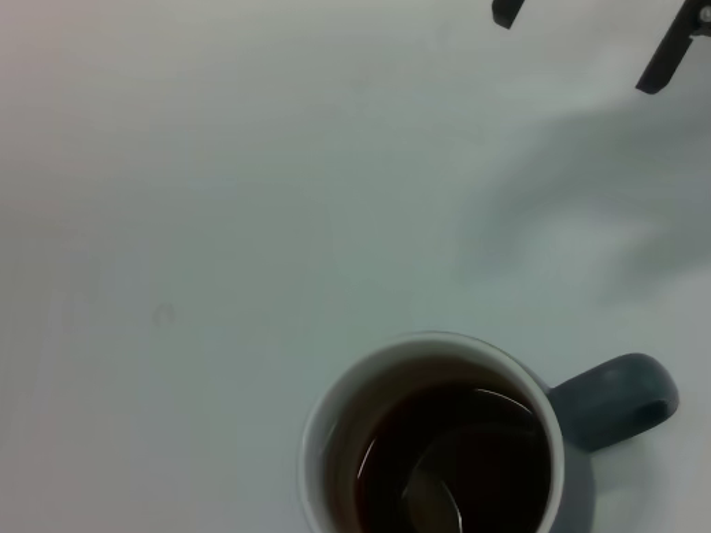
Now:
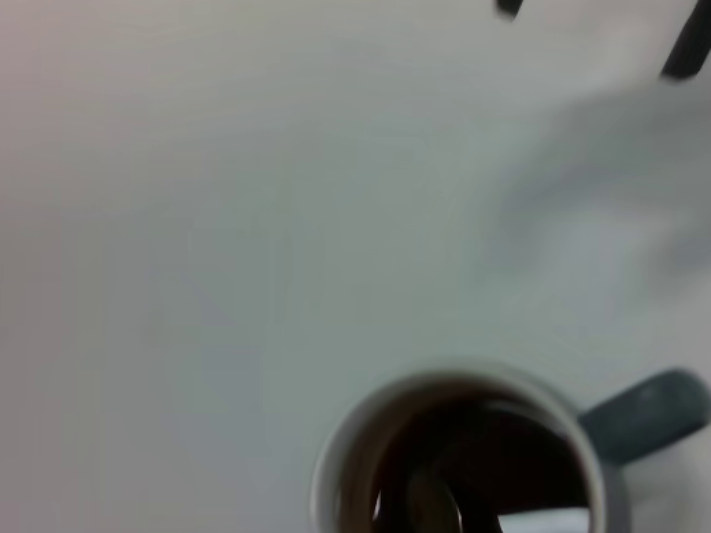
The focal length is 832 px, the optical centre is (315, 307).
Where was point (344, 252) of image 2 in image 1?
[348, 248]
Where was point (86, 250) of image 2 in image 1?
[108, 233]
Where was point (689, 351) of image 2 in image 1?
[659, 354]
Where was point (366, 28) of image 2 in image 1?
[383, 46]
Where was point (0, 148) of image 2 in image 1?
[36, 136]
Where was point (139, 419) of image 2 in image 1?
[145, 392]
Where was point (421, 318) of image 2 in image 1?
[415, 312]
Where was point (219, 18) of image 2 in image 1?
[249, 30]
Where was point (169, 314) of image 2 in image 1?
[180, 296]
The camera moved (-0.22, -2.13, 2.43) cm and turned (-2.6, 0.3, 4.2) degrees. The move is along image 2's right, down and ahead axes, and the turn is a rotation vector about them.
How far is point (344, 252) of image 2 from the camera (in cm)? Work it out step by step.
In image 1: (348, 248)
Lens distortion: small
Without the rotation = (348, 248) rotated by (2.6, -0.3, -4.2) degrees = (338, 208)
Parallax in y = 208 - 252 = -44 px
Pixels from centre = 208 - 307 = -99 px
Depth = (focal length × move down - pixels from centre × move ahead) / parallax = (832 × (-2.13) - (-99) × 2.43) / (-44) = (-1772.16 - (-240.57)) / (-44) = -1531.59 / (-44) = 34.8 cm
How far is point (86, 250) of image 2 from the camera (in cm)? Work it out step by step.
In image 1: (108, 233)
Lens distortion: small
Without the rotation = (108, 233) rotated by (2.6, -0.3, -4.2) degrees = (96, 210)
Parallax in y = 210 - 250 = -40 px
Pixels from centre = 210 - 307 = -97 px
Depth = (focal length × move down - pixels from centre × move ahead) / parallax = (832 × (-2.13) - (-97) × 2.43) / (-40) = (-1772.16 - (-235.71)) / (-40) = -1536.45 / (-40) = 38.4 cm
